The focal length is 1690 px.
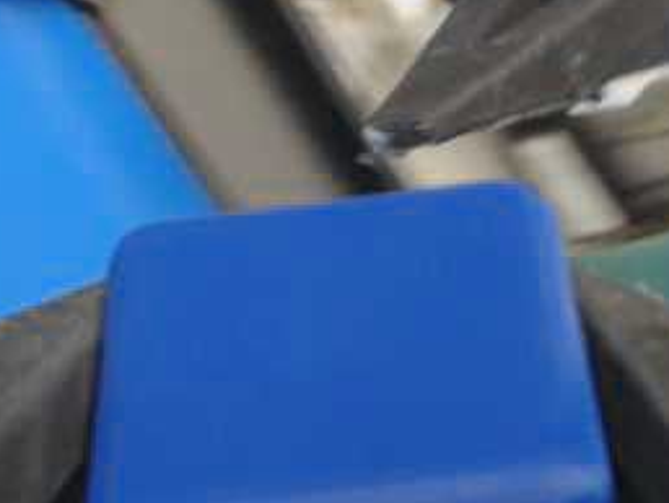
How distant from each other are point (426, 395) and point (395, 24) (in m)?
0.911

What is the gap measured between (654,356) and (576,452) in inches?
0.63

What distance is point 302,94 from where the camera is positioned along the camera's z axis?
0.822m

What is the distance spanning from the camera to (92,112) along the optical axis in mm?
679

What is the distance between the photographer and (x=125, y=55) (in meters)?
0.699

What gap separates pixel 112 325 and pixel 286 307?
0.046 ft

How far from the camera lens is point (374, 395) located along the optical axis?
0.122m

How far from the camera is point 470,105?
0.904 feet

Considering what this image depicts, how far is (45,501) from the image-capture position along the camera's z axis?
12.5cm

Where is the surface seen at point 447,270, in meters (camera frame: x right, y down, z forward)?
(0.009, 0.002, 0.134)

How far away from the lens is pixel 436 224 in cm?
13.9

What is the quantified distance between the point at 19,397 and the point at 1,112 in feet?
1.734

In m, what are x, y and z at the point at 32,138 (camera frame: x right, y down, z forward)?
(-0.115, -0.043, 0.643)

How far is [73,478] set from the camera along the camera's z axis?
0.437ft

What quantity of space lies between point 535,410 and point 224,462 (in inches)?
0.87

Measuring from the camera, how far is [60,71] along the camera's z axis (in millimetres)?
668

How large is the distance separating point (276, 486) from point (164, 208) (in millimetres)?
594

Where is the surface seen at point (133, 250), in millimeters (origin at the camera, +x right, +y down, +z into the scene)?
(-17, 0, 141)

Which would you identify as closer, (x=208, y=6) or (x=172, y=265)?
(x=172, y=265)
